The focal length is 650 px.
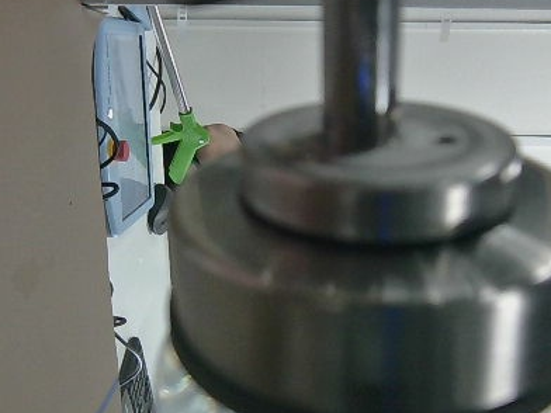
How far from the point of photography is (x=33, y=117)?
469 millimetres

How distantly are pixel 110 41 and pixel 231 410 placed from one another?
2.482 ft

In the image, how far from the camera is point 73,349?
1.819 ft

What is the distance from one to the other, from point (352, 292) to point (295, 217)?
3.3cm

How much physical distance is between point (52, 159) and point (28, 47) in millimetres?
88

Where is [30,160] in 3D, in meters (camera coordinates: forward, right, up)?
(0.465, -0.173, 0.032)

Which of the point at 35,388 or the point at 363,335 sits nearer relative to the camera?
the point at 363,335

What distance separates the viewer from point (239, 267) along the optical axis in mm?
204

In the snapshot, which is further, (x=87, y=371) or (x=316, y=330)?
(x=87, y=371)

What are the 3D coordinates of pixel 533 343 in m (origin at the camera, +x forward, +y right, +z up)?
(0.221, 0.089, -0.047)

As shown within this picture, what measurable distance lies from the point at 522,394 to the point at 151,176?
92.9 centimetres

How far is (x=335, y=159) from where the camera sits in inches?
8.47

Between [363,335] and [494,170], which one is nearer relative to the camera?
[363,335]

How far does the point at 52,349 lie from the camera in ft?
1.672

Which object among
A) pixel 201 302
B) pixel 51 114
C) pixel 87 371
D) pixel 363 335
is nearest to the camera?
pixel 363 335

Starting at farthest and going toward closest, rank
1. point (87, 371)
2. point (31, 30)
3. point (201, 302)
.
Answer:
1. point (87, 371)
2. point (31, 30)
3. point (201, 302)

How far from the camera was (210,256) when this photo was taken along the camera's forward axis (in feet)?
0.696

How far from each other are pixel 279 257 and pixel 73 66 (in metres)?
0.400

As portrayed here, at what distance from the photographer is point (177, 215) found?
0.786 ft

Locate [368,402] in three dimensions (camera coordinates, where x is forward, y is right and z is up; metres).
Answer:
(0.198, 0.029, -0.060)

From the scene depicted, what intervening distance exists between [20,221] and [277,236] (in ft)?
0.964

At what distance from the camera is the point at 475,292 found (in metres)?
0.199

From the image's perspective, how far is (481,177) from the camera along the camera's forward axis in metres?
0.214
